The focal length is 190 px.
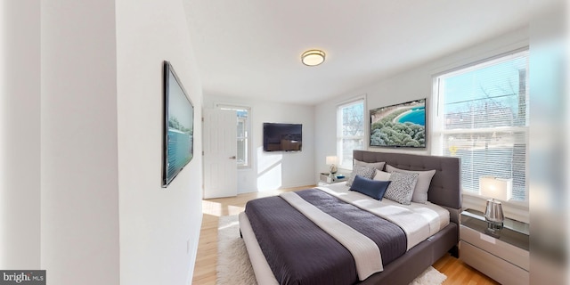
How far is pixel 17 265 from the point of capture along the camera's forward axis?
457 millimetres

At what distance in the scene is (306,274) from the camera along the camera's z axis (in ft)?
3.83

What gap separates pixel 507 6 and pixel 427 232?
2097mm

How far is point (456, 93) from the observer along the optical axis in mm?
2420

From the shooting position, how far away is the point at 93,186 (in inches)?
20.0

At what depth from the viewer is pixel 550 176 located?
0.30m

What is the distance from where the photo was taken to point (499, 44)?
6.55 feet

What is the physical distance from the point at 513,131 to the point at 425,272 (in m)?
1.71

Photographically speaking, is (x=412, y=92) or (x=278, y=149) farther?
(x=278, y=149)

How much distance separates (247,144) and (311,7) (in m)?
3.63

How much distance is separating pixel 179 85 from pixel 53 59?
0.84m

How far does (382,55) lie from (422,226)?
6.61 feet

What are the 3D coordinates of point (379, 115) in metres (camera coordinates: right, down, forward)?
(1.69, -0.48, 3.32)

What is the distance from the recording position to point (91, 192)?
0.51m

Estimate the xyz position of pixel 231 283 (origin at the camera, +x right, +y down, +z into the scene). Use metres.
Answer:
(-0.49, 1.28, 1.69)

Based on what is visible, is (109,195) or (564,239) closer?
(564,239)

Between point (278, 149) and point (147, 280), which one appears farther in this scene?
point (278, 149)

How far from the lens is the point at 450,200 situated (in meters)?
2.25

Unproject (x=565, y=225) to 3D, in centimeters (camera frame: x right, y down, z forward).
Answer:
(42, 12, 28)

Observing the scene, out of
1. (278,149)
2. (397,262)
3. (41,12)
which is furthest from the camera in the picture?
(278,149)

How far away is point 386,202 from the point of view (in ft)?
7.64

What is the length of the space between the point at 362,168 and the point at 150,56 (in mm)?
3017

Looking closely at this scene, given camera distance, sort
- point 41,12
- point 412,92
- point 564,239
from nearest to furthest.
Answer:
point 564,239 → point 41,12 → point 412,92
